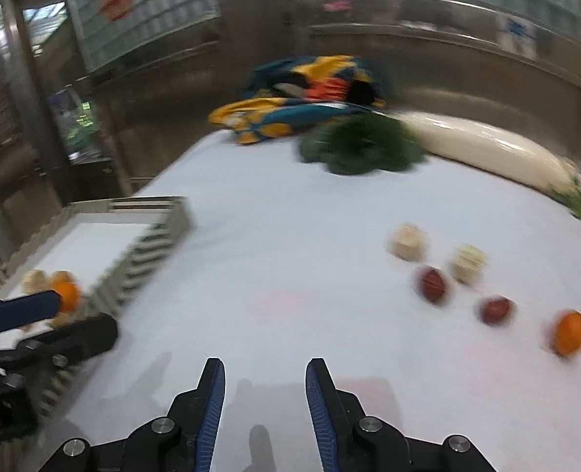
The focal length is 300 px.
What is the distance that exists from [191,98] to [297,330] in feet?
2.682

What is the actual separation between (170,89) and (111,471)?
3.146 feet

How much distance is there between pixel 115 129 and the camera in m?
0.995

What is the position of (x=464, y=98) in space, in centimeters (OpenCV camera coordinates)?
(36.1, -30.2, 50.2)

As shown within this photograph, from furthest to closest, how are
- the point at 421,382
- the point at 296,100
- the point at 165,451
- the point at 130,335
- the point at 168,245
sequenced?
1. the point at 296,100
2. the point at 168,245
3. the point at 130,335
4. the point at 421,382
5. the point at 165,451

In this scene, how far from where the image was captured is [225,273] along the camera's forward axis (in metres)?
0.246

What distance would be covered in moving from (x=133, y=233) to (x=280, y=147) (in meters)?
0.275

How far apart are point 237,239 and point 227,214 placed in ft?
0.176

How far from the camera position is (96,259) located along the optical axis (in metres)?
0.289

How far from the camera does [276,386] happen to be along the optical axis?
16.0 cm

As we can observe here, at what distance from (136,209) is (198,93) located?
590 mm

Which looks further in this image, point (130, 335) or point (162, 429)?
point (130, 335)

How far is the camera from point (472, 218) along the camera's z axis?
0.914 feet

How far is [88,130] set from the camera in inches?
66.70

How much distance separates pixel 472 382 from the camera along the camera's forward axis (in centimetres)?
14.4

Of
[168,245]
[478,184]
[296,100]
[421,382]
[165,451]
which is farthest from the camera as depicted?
[296,100]

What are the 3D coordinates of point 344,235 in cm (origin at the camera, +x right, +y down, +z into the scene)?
(4.9, -0.1, 27.2)

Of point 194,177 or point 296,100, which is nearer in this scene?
point 194,177

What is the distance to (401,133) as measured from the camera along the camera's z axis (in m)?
0.355

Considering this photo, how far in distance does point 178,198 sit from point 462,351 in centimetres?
29.0

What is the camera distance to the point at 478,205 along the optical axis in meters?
0.300

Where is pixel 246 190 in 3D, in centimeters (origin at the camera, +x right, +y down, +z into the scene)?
(-5.4, -5.8, 37.0)

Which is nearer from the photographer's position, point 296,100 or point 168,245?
point 168,245
